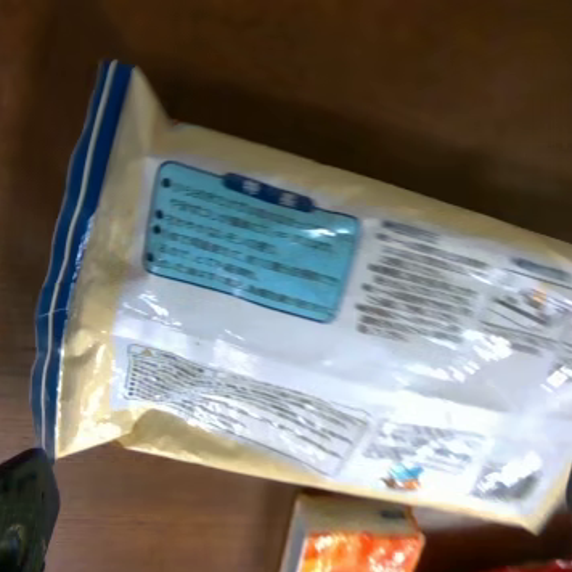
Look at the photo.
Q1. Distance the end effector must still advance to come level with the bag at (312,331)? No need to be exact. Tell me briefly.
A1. 0.07 metres in the pointing direction.

